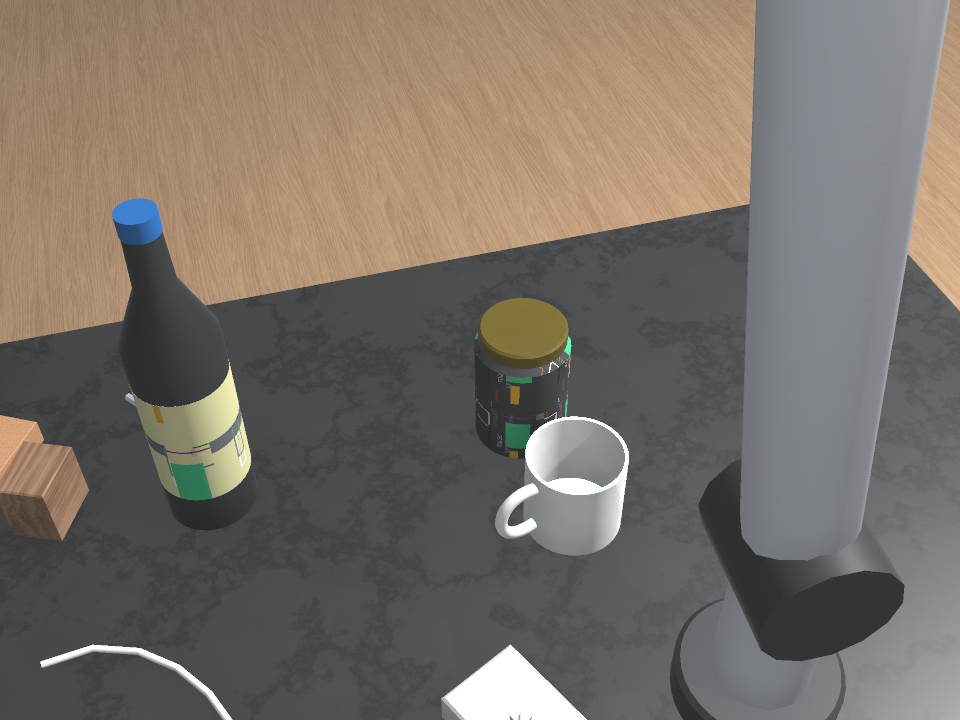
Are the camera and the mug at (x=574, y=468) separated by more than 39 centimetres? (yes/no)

Yes

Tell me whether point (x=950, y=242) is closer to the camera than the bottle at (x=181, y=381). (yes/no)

No

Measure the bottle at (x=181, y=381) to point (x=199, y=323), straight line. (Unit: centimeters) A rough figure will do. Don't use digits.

Four centimetres

